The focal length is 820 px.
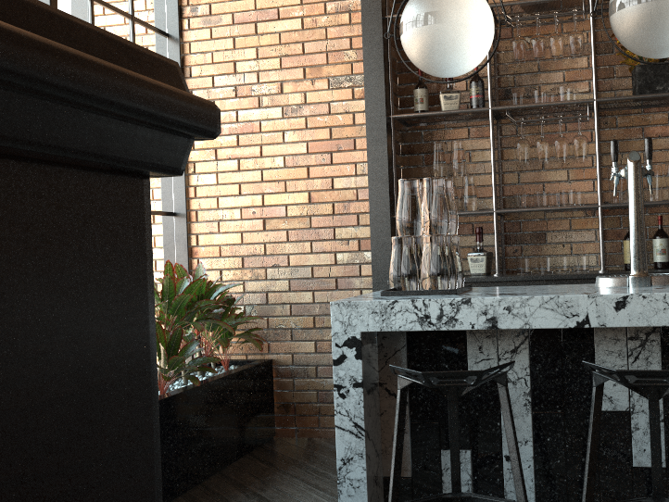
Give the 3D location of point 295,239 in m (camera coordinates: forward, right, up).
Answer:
(4.80, -0.23, 0.07)

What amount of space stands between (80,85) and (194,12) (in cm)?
492

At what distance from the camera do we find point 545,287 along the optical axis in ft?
9.85

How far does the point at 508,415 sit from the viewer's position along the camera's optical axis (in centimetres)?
239

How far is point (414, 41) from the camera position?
284 cm

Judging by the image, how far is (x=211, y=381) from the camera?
4.07 metres

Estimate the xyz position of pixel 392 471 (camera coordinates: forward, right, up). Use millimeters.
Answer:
(2389, 169, -643)

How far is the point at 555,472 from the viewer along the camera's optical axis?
106 inches

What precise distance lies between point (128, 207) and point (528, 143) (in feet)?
14.1

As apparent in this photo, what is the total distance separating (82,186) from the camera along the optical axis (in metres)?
0.36

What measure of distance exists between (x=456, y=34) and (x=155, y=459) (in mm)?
2556

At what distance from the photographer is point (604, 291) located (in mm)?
2601

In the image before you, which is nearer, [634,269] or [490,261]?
[634,269]

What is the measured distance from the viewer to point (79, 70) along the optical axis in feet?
1.03

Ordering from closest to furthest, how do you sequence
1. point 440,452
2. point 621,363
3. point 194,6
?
point 621,363
point 440,452
point 194,6

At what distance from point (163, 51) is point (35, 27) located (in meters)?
4.86

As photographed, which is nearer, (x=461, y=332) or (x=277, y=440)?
(x=461, y=332)

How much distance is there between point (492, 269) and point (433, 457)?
2.22 m

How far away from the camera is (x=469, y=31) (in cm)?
278

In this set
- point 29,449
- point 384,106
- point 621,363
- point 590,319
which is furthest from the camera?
point 384,106

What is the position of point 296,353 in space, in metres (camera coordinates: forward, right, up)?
(4.82, -0.22, -0.60)

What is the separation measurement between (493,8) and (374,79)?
88 cm

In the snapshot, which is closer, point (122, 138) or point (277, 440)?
point (122, 138)
